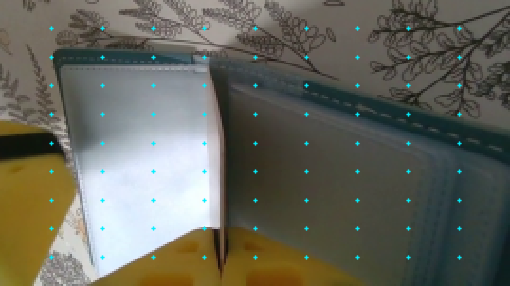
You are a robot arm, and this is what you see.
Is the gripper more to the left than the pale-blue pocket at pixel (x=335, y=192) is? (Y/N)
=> Y
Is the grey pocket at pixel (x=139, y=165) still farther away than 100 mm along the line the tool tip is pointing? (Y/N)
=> N
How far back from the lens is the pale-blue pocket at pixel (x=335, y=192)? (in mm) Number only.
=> 103
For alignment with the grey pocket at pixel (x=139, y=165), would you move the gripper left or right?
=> left
